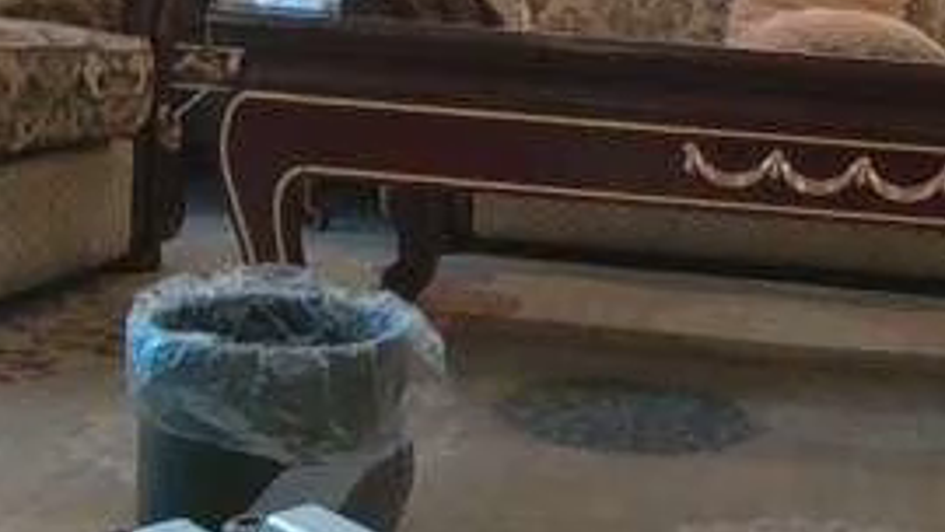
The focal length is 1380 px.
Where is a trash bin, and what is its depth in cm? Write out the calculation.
Position in the image: (267, 372)
Endpoints: (129, 394), (413, 400)
Size in the image = √((413 - 129)² + (400 - 394)²) = 284 px
True size ≈ 22.3 cm
Distance = focal length × true size / size in the image = 1380 × 22.3 / 284 = 108.4 cm
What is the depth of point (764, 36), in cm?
301.8
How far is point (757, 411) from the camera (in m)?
1.958
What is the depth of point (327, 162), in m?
1.772
